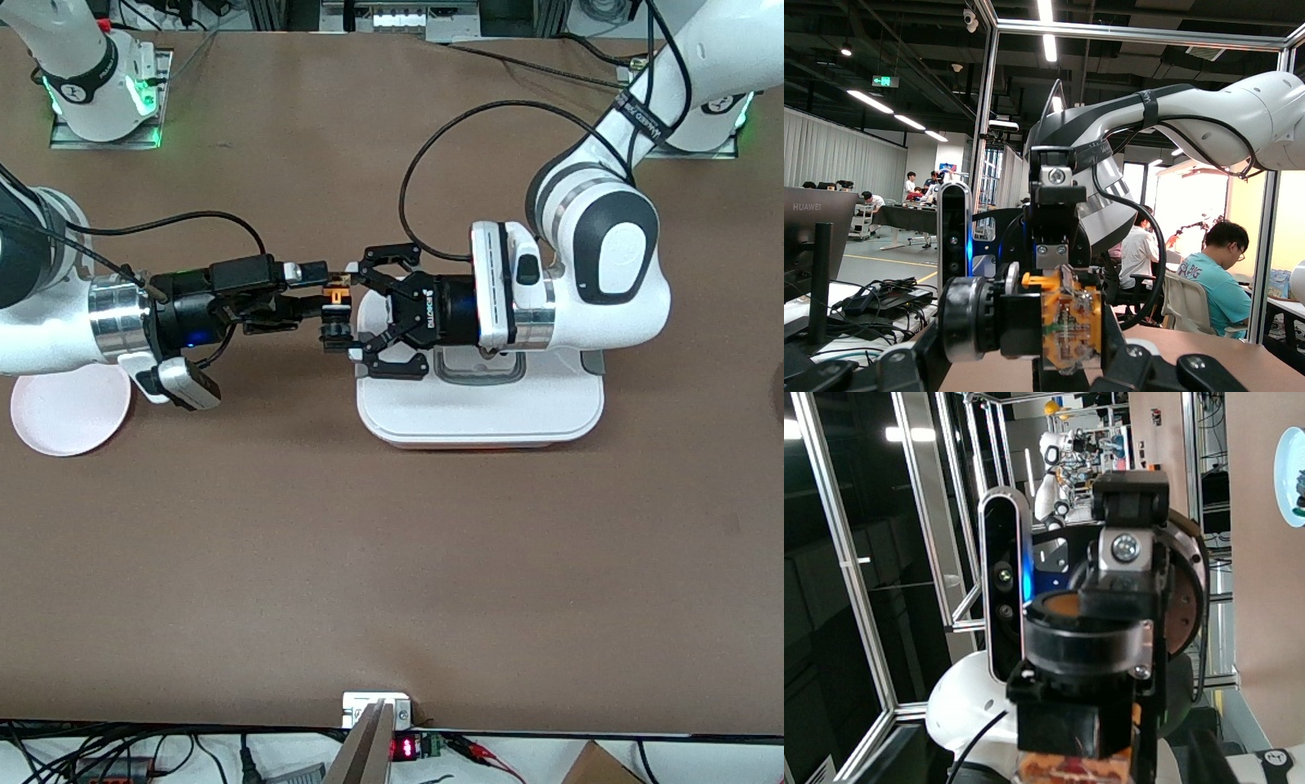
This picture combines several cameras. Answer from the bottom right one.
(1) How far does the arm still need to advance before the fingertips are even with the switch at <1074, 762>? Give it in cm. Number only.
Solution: 4.2
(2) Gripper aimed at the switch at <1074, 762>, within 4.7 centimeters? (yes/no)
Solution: Yes
